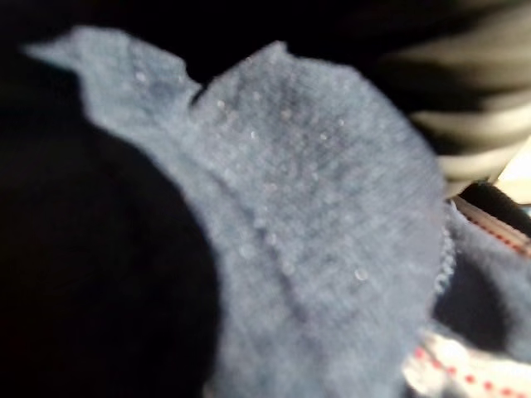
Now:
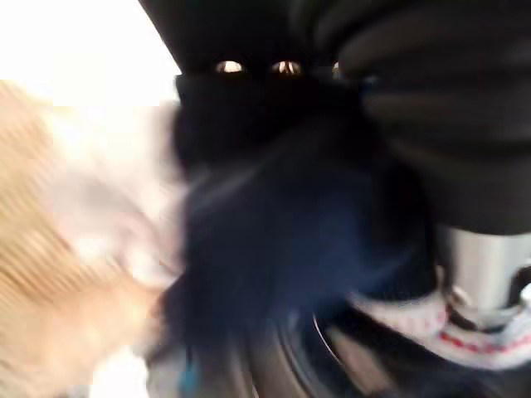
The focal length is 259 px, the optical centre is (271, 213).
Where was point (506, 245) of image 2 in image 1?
out of view
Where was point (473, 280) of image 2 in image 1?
out of view
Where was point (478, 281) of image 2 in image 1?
out of view
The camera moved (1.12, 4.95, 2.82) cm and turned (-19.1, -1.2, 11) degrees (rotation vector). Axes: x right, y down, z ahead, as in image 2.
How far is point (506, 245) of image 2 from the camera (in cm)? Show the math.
Match in image 1: out of view, so can't triangulate
Estimated depth ≈ 6.8 cm
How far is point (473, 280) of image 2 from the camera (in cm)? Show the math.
Match in image 1: out of view, so can't triangulate
Estimated depth ≈ 7.9 cm
